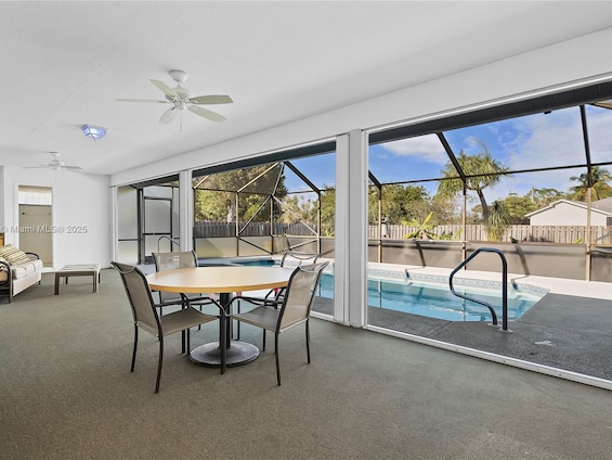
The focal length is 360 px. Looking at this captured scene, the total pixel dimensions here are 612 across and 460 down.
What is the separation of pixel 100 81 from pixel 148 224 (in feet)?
23.6

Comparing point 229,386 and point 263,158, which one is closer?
point 229,386

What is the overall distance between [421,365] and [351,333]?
0.94m

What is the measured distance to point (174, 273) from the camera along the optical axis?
3.24m

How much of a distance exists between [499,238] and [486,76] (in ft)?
20.1

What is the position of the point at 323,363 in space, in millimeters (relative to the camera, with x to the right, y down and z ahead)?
(138, 1096, 2924)

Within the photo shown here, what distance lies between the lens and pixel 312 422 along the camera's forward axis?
2.05 m

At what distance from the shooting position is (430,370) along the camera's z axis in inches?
112

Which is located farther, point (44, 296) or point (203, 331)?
point (44, 296)

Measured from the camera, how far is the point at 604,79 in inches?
101

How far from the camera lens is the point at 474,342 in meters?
3.51

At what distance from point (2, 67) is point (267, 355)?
3370 mm

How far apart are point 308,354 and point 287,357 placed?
24 cm

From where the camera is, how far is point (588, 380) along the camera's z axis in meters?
2.65

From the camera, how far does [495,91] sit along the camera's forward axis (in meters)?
3.02

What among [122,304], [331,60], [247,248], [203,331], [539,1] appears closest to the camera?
[539,1]

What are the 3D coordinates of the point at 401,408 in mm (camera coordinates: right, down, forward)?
(589, 1107, 2234)

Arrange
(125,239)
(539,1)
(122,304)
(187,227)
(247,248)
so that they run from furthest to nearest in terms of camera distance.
(247,248) → (125,239) → (187,227) → (122,304) → (539,1)

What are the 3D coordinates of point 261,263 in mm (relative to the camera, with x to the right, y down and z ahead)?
(-1384, 1020, 10968)

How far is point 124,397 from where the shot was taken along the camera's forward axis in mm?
2319

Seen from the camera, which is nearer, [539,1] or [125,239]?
[539,1]

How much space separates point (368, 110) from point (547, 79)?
1.60 meters

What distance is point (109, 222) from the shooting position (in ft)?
30.4
